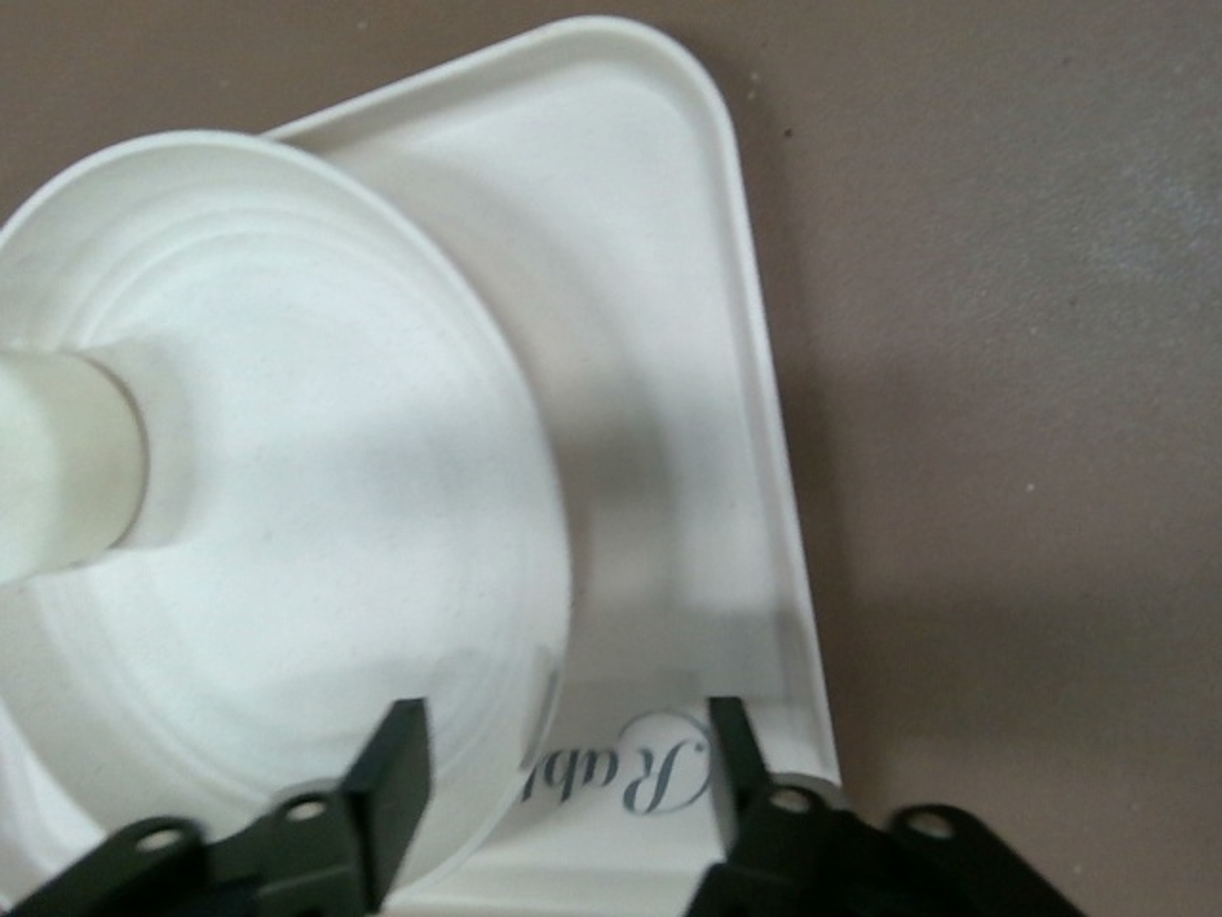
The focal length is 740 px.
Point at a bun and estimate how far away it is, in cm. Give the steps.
Position in the image: (60, 488)
Opposite edges: (73, 356), (73, 566)
Apparent size = 566 - 356 = 210 px
True size ≈ 6.0 cm
Distance = focal length × true size / apparent size = 740 × 6.0 / 210 = 21.1 cm
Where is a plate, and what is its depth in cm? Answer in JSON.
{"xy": [327, 516], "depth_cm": 20.2}
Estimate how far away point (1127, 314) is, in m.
0.141
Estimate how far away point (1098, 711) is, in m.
0.152
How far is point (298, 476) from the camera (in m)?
0.203
